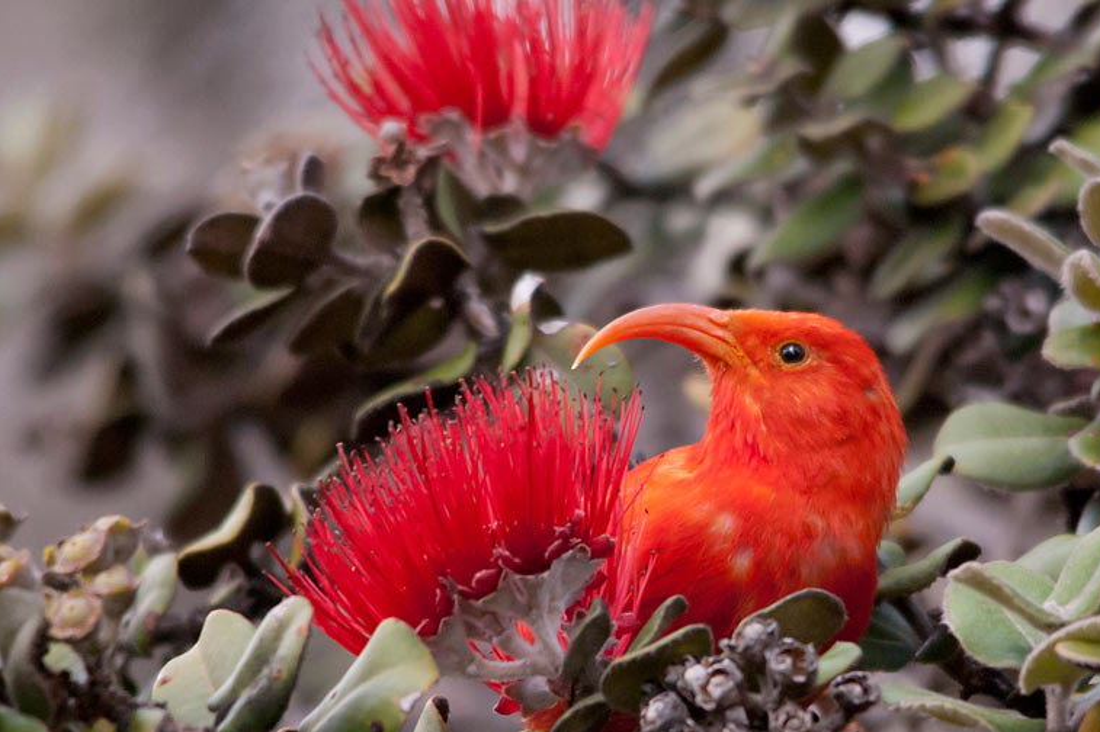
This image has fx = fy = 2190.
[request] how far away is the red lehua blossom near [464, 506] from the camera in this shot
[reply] 38 cm.
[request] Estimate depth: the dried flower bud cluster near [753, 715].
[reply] 36 cm.
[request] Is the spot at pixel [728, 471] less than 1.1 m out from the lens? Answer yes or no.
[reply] Yes.
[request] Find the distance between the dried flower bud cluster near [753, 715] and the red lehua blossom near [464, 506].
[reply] 6 cm.
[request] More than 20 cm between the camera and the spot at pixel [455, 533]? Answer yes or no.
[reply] Yes.
